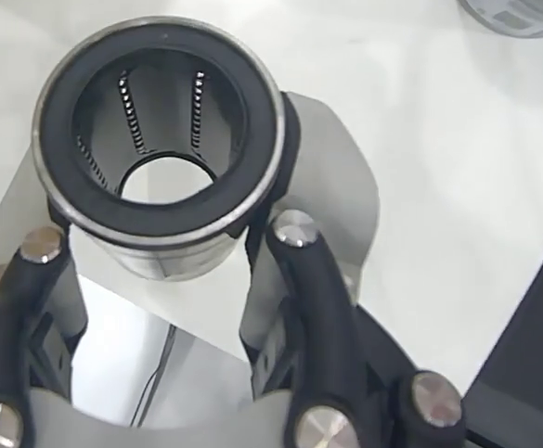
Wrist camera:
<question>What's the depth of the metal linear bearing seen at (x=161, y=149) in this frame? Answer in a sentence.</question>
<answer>The camera is 134mm from the metal linear bearing seen at (x=161, y=149).</answer>
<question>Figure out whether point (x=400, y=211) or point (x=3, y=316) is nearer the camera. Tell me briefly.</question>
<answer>Point (x=3, y=316), I think.</answer>
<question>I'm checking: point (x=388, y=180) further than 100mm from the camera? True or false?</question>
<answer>true</answer>
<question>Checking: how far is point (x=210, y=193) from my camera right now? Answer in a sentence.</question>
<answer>The depth is 86mm.</answer>
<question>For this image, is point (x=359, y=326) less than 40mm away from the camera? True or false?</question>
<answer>false</answer>
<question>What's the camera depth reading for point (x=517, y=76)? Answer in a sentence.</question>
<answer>It's about 198mm away.</answer>
